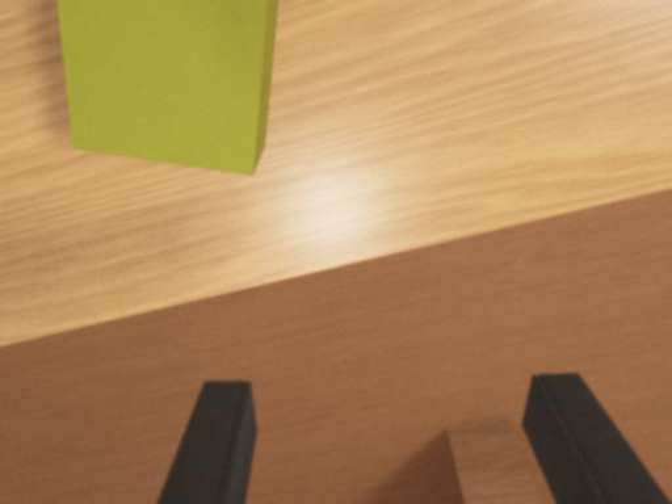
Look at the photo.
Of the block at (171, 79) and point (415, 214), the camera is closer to the block at (171, 79).
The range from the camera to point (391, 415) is 1359mm.
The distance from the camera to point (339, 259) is 248mm.
